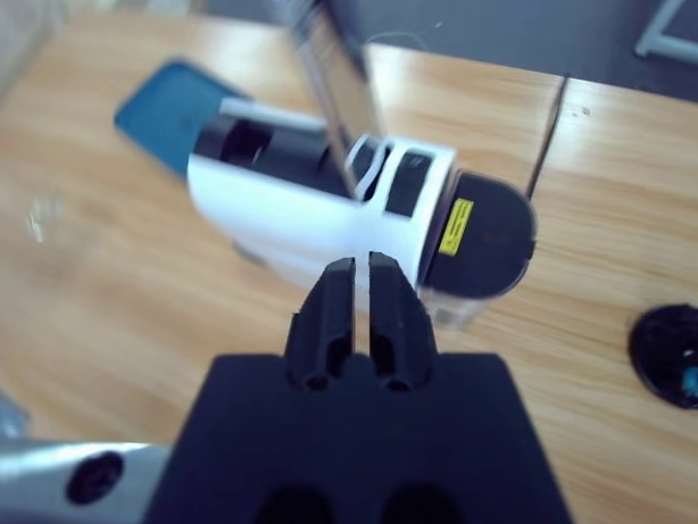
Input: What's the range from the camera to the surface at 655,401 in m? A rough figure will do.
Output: 0.33 meters
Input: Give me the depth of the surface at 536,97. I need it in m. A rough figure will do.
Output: 0.48 meters
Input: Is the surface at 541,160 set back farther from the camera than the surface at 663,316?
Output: Yes
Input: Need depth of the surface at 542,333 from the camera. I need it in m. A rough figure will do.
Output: 0.37 meters
